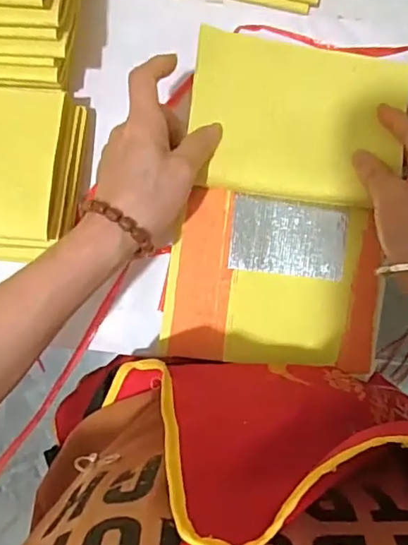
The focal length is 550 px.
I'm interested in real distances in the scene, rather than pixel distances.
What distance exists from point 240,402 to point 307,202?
6.95 inches

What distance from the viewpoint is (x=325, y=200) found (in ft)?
1.333

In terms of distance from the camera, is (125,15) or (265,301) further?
(125,15)

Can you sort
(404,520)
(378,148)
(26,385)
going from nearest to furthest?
(404,520) < (378,148) < (26,385)

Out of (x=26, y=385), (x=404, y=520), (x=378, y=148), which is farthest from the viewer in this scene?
(x=26, y=385)

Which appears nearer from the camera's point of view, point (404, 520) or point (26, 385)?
point (404, 520)

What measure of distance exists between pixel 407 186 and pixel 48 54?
27.0cm

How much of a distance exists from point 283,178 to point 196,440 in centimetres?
22.5

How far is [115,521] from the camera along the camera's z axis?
0.199 metres

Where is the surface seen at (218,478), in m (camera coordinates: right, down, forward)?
(0.006, 0.083, 0.221)

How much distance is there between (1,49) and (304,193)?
24.3cm

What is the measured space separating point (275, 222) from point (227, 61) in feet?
0.404

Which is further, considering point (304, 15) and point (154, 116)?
point (304, 15)

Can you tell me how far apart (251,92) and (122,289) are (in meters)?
0.187

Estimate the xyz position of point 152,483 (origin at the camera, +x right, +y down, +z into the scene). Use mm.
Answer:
(-20, 83, 217)

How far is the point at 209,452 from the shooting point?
0.240m

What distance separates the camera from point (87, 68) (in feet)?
1.526

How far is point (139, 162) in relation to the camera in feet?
1.117

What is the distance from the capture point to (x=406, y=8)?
0.454 m

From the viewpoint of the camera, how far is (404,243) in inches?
13.80

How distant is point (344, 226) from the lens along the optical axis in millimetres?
405

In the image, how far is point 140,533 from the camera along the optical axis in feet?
0.631

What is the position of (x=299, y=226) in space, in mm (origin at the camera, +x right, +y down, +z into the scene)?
(72, -34, 408)
